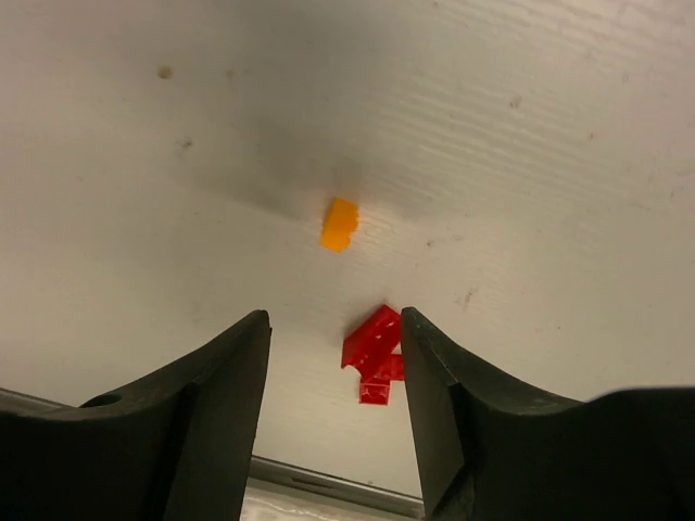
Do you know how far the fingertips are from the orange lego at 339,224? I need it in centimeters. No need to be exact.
4

